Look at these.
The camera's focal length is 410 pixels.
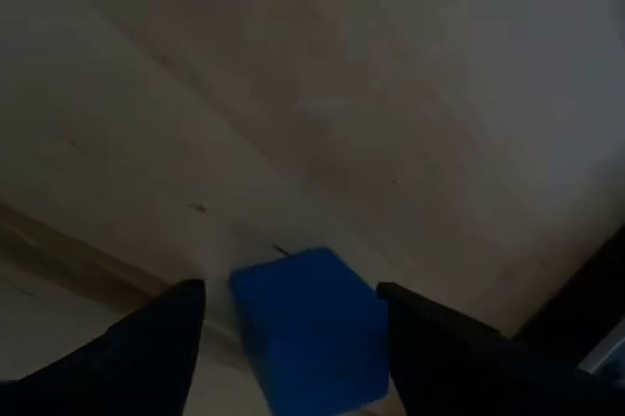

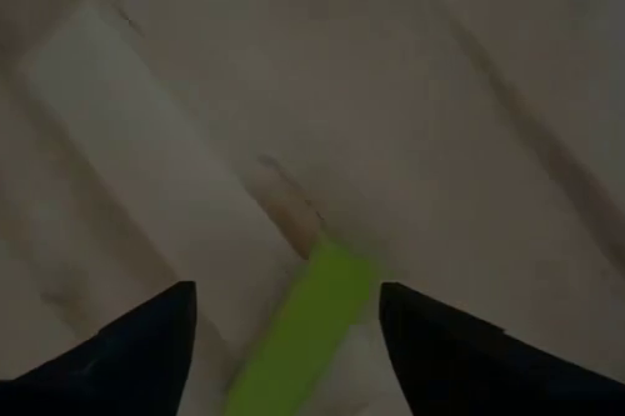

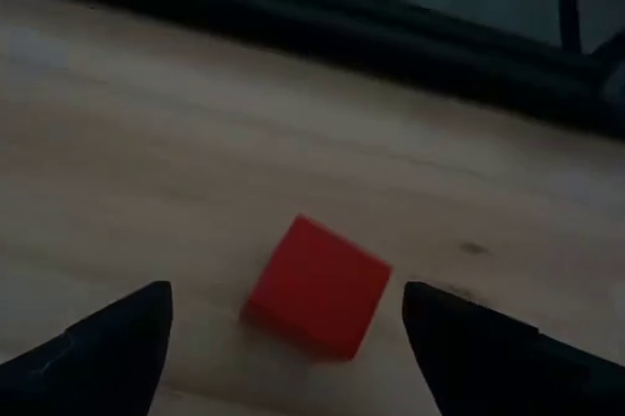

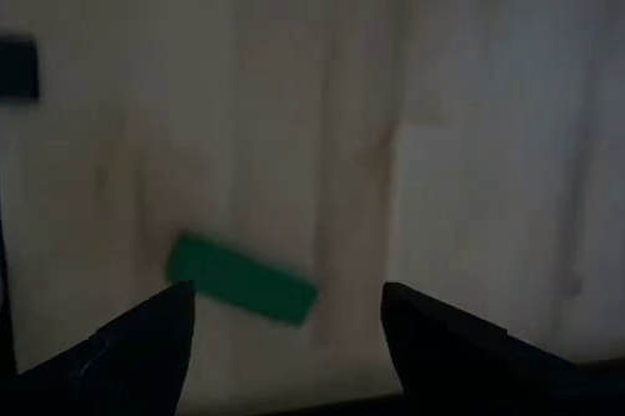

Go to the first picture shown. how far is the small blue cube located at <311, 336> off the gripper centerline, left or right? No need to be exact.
2 millimetres to the right.
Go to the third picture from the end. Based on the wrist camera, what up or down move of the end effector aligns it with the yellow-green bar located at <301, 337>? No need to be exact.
31 millimetres down.
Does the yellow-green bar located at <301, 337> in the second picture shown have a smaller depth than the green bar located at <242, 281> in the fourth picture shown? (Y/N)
Y.
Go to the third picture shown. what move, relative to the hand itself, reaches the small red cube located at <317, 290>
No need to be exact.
7 millimetres to the right, 0 millimetres up, 2 millimetres forward.
